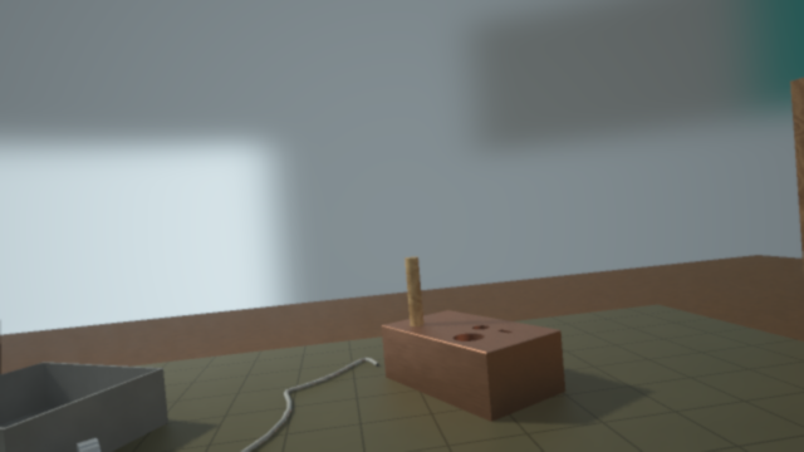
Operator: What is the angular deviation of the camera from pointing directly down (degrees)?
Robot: approximately 89 degrees
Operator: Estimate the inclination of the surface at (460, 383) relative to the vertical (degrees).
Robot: approximately 0 degrees
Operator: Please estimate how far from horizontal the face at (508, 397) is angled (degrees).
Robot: approximately 90 degrees
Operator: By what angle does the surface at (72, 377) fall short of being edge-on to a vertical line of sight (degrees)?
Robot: approximately 0 degrees
